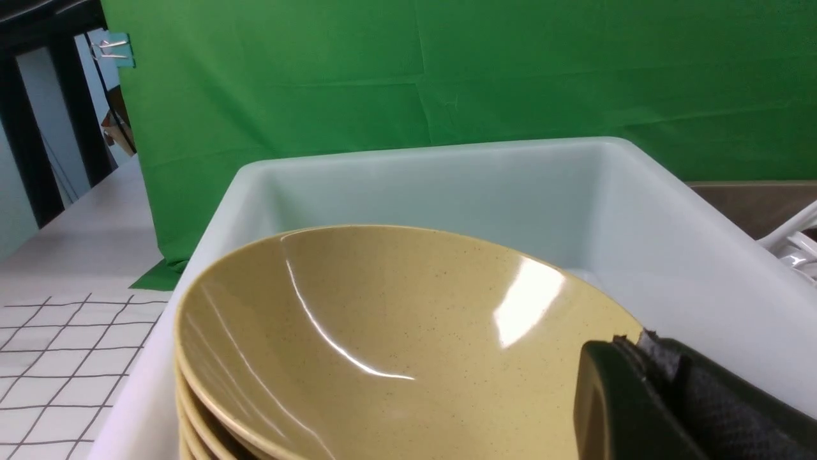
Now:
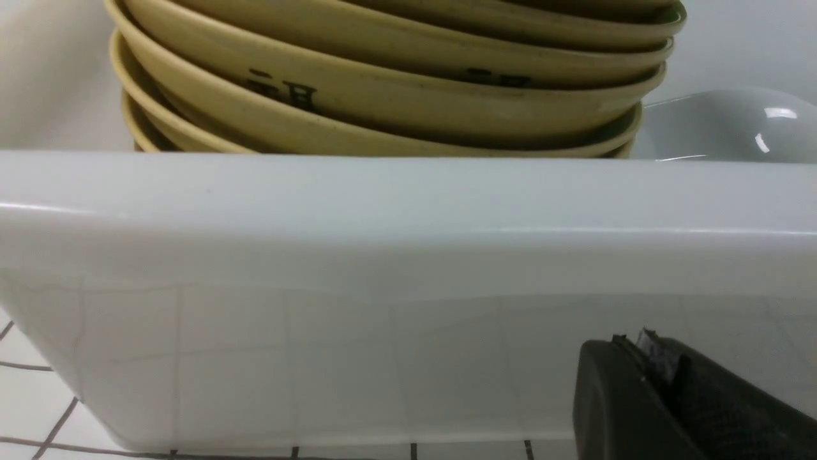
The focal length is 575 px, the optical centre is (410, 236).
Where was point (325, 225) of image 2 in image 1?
out of view
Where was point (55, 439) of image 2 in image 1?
out of view
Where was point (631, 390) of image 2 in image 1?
on the gripper
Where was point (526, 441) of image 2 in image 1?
out of view
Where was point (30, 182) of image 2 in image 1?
out of view
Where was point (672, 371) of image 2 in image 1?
on the gripper
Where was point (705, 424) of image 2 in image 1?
on the gripper
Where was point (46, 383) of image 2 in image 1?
out of view
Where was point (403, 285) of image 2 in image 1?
out of view
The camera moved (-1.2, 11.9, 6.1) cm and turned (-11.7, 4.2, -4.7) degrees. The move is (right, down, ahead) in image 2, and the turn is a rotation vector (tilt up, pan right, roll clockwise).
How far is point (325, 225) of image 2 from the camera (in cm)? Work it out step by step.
Match in image 1: out of view, so can't triangulate
Depth ≈ 12.3 cm
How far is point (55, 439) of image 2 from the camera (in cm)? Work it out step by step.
Match in image 1: out of view, so can't triangulate
Depth ≈ 22.7 cm
